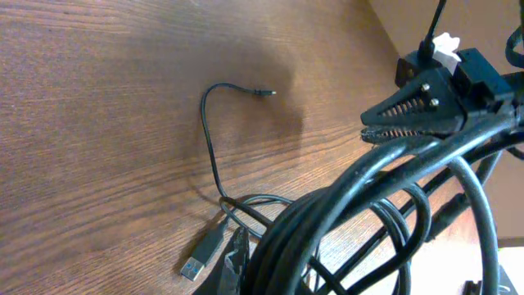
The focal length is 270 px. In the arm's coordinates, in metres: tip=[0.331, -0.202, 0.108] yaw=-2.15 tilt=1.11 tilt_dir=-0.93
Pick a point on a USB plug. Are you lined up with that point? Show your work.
USB plug: pixel (196, 264)
Spot straight below the gripper: (159, 271)
Gap right in the image ≈ 0.025 m
Gap up in the image ≈ 0.007 m
Image right, in the arm's axes = (cos(yaw), sin(yaw)) = (cos(-2.15), sin(-2.15)) = (-0.547, -0.837)
Image up, in the arm's axes = (-sin(yaw), cos(yaw)) = (0.837, -0.547)
Move = gap right * image right + gap up * image up = 0.025 * (-0.547, -0.837) + 0.007 * (0.837, -0.547) = (-0.008, -0.025) m
Target = tip + move = (0.331, -0.202) + (-0.008, -0.025) = (0.323, -0.227) m
Distance to move = sqrt((-0.008)^2 + (-0.025)^2) = 0.026 m
Lined up (within 0.02 m)? 0.026 >= 0.02, so no
